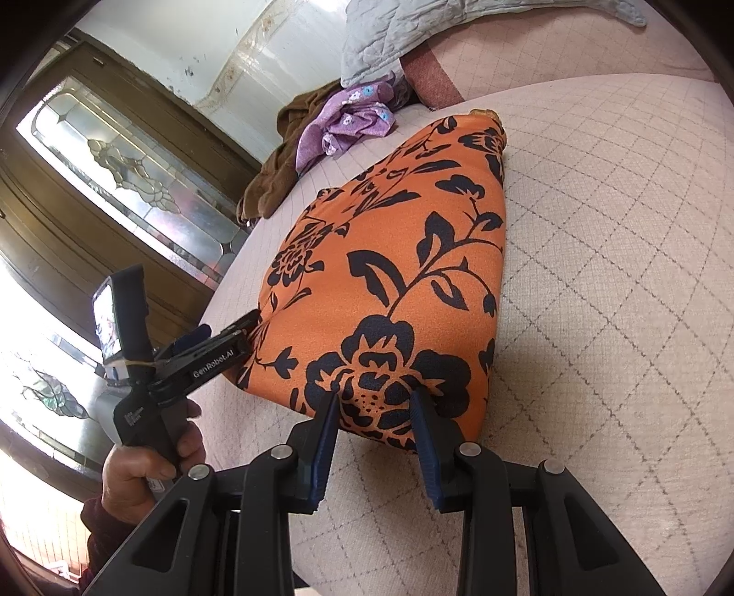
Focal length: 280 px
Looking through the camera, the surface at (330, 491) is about 15.9cm away.
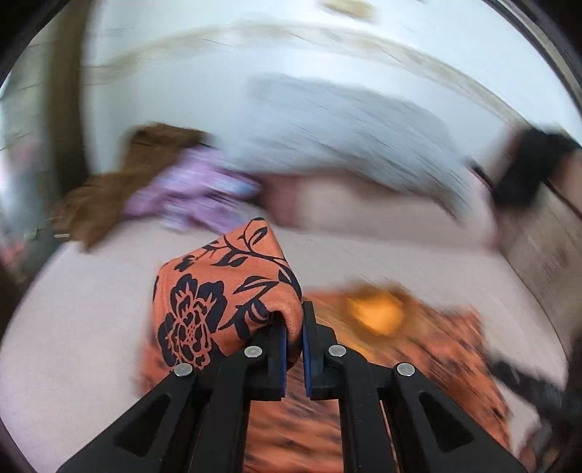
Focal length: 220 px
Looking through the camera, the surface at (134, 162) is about 58.2cm away.
